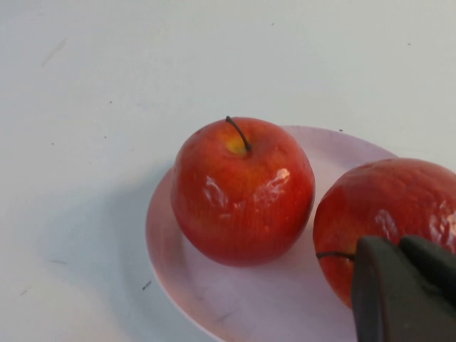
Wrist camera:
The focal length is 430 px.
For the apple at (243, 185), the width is 7.6 centimeters.
